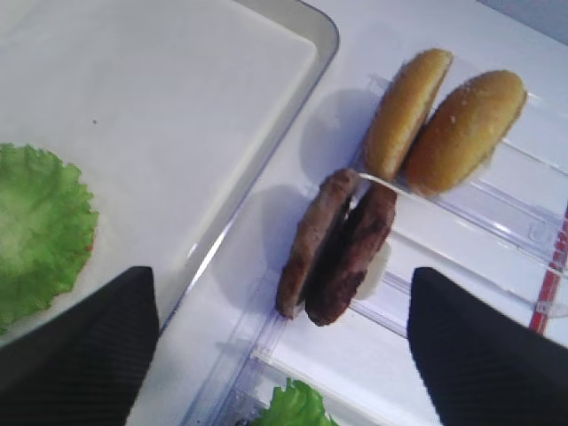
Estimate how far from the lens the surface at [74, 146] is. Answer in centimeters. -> 30.1 centimeters.
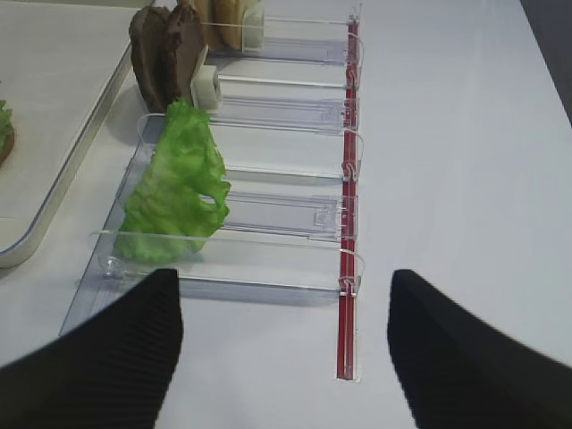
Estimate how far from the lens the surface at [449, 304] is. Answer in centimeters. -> 9.6 centimeters.
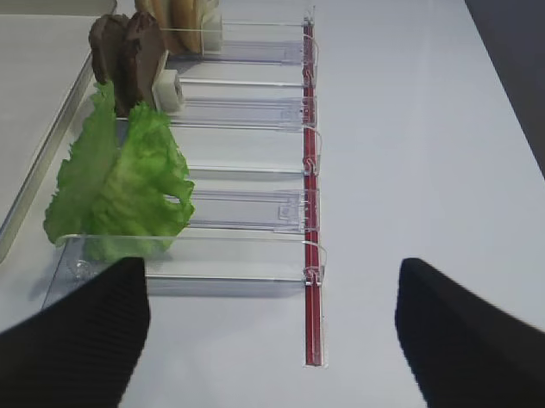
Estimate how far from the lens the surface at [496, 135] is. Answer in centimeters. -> 39.3 centimeters.
